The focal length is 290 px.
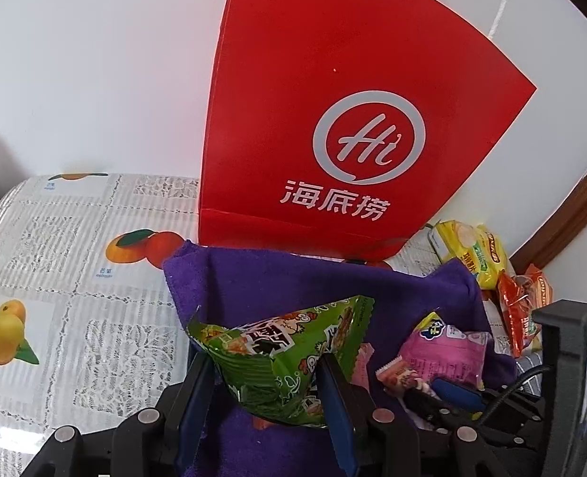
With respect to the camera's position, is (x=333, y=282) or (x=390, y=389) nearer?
(x=390, y=389)

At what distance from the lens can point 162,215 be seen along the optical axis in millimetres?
293

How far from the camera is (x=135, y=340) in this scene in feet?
0.640

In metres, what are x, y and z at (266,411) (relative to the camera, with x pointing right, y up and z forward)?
(-0.010, -0.068, 0.100)

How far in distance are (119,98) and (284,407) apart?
0.324 metres

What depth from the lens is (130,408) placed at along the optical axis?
15.7 cm

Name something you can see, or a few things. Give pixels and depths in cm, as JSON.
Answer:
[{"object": "purple towel", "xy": [269, 289], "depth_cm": 24.7}, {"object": "crinkly green snack bag", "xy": [286, 356], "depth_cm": 9.5}]

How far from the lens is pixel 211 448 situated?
153 millimetres

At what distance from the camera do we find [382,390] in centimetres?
22.3

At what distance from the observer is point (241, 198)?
23.8 cm

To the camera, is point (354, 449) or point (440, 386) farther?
point (440, 386)

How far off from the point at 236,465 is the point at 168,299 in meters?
0.148

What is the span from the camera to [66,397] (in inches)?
5.59

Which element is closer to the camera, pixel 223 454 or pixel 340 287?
pixel 223 454

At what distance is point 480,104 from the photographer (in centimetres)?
16.5

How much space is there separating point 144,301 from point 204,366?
158mm

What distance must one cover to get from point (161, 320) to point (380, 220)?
0.215 meters

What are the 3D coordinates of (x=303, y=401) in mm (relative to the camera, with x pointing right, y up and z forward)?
(5, -64, 102)
